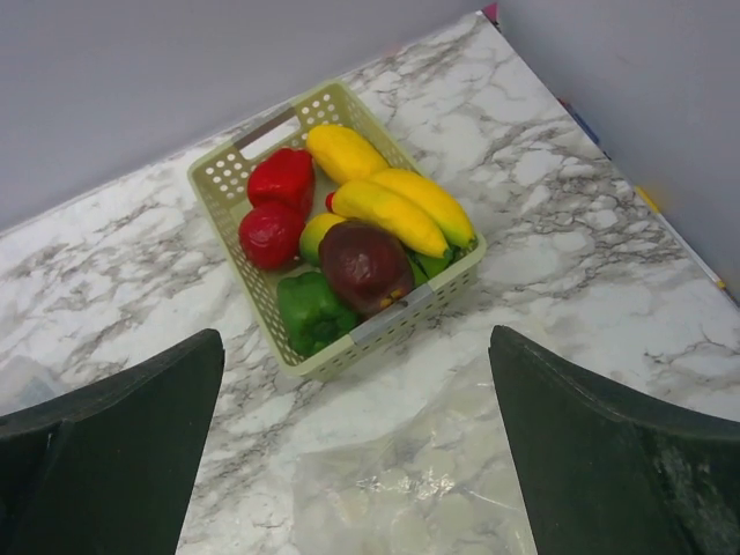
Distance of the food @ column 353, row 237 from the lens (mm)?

It's roughly 370 millimetres from the lens.

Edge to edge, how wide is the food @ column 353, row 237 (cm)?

Best guess: 6.7 centimetres.

